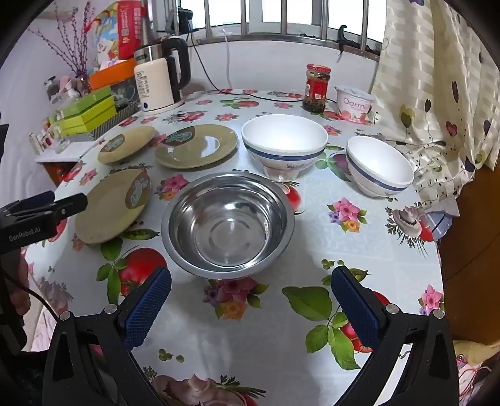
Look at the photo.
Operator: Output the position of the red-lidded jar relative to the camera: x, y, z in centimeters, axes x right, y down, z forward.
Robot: (17.4, -31.9, 40.3)
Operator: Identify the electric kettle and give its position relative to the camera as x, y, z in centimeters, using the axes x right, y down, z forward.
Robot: (-26.0, -38.5, 42.5)
